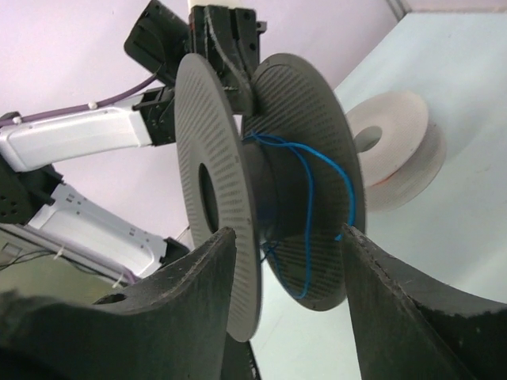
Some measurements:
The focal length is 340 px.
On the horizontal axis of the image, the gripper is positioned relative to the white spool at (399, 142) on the left.
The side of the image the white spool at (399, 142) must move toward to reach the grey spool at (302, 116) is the left.
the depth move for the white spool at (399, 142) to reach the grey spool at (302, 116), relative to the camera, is closer
